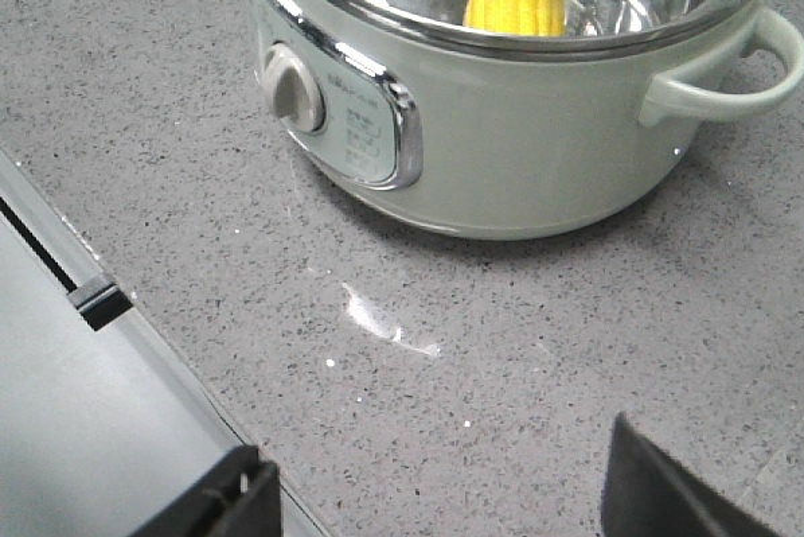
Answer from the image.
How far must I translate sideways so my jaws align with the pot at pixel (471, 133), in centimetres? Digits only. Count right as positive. 1.4
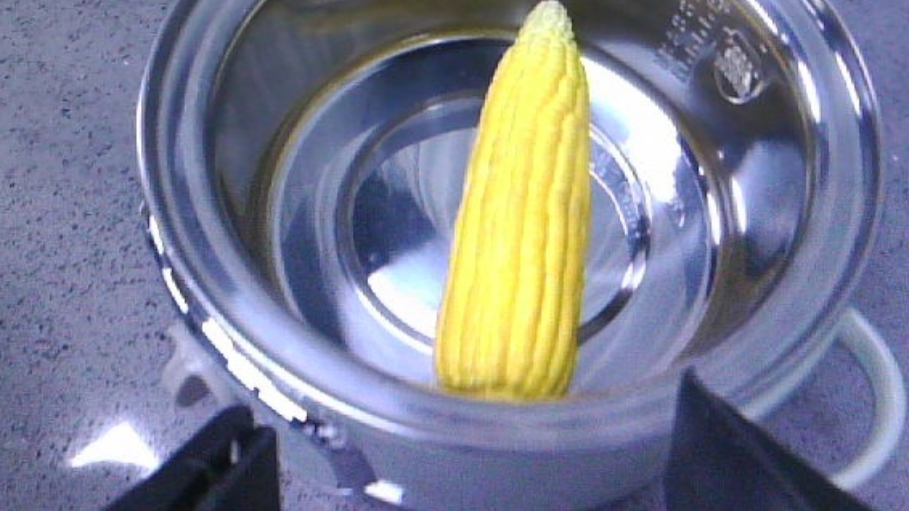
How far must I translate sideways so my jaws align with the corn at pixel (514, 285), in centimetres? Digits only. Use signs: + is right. 1.6
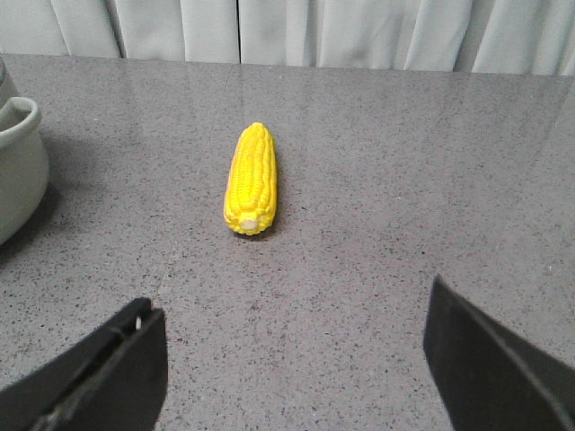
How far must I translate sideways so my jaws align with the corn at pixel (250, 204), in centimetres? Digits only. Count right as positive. -3.6
